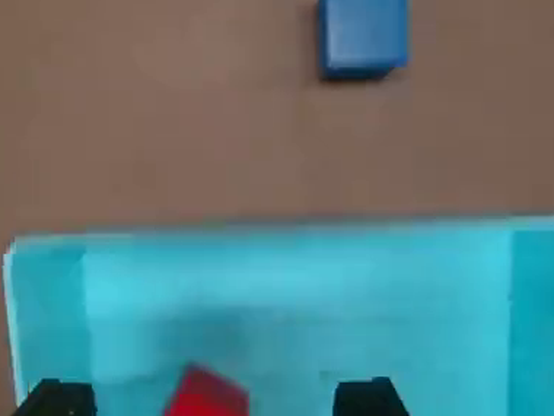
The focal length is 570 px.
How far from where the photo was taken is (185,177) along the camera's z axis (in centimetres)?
38.1

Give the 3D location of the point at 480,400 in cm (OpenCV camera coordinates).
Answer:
(14.6, 13.9, 41.0)

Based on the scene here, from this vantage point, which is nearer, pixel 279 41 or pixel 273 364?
pixel 279 41

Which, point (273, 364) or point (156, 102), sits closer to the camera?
point (156, 102)

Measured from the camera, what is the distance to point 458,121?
38.5 cm

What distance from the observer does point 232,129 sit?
37.8cm

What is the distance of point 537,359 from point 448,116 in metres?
0.17

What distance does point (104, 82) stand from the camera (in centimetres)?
37.0

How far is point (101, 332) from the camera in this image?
1.287 feet

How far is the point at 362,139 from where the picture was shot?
0.38 meters

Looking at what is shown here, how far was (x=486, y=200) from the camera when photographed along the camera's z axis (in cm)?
39.3

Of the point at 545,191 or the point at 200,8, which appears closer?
the point at 200,8

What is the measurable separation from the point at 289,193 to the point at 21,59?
199 millimetres

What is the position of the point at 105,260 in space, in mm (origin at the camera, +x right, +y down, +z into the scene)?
(-119, 36, 385)

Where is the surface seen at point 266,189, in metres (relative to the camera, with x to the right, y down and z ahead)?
(-0.008, -0.013, 0.385)

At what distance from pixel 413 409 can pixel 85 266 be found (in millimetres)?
255

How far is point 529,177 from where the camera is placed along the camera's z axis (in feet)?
1.29

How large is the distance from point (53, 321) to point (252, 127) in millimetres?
177

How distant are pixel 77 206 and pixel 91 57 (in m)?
0.10

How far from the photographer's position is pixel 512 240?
395mm

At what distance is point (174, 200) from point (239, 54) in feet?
0.35
